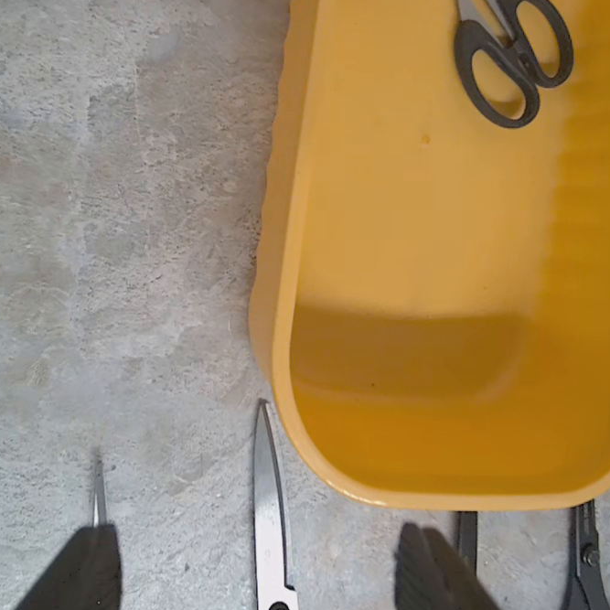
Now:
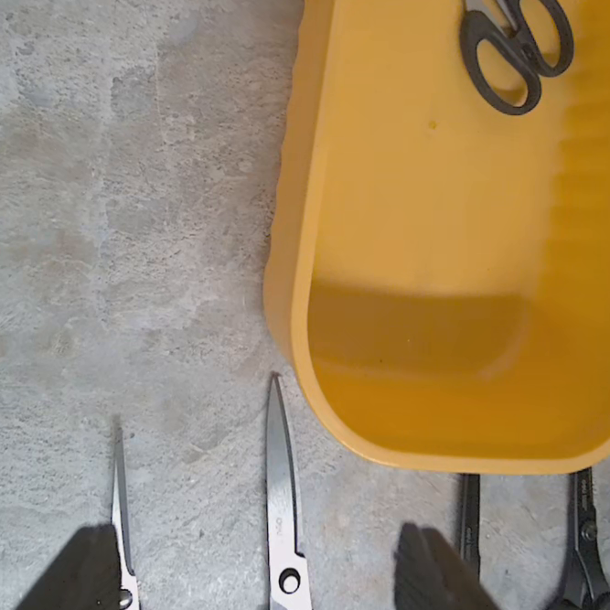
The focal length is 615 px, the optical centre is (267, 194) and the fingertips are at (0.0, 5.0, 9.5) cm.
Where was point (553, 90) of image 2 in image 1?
[552, 101]
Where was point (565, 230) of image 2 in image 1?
[565, 245]
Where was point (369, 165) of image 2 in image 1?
[359, 182]
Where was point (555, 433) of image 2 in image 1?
[554, 462]
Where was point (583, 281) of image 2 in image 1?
[584, 298]
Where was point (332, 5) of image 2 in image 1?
[315, 17]
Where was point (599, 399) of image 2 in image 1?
[601, 424]
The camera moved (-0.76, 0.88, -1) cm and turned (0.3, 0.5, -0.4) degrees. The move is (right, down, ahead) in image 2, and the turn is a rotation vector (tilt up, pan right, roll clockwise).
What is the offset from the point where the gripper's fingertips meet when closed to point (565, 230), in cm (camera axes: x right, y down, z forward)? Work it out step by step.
Same point in image 1: (565, 245)
Lens distortion: small
Without the rotation = (565, 245) rotated by (-0.3, -0.5, 0.4) degrees = (558, 250)
Parallax in y = 250 - 230 = 20 px
Pixels from centre = 250 - 194 = 56 px
Depth = (focal length × move down - pixels from centre × move ahead) / parallax = (615 × 0.88 - 56 × (-1)) / 20 = (541.2 - (-56)) / 20 = 597.2 / 20 = 29.9 cm
Right of the camera ≈ 14.5 cm
Down from the camera ≈ 1.6 cm
Offset = (right, down, depth) - fingertips = (14.5, 1.6, 29.9) - (0.0, 5.0, 9.5) = (14.5, -3.4, 20.4) cm
Between the fingers? no
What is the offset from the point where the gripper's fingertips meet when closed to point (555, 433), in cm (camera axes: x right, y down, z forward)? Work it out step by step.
Same point in image 1: (554, 462)
Lens distortion: small
Without the rotation = (554, 462) rotated by (-0.3, -0.5, 0.4) degrees = (546, 467)
Parallax in y = 467 - 433 = 34 px
Pixels from centre = 467 - 194 = 273 px
Depth = (focal length × move down - pixels from centre × move ahead) / parallax = (615 × 0.88 - 273 × (-1)) / 34 = (541.2 - (-273)) / 34 = 814.2 / 34 = 23.9 cm
Right of the camera ≈ 11.2 cm
Down from the camera ≈ 8.7 cm
Offset = (right, down, depth) - fingertips = (11.2, 8.7, 23.9) - (0.0, 5.0, 9.5) = (11.2, 3.7, 14.4) cm
Between the fingers? no
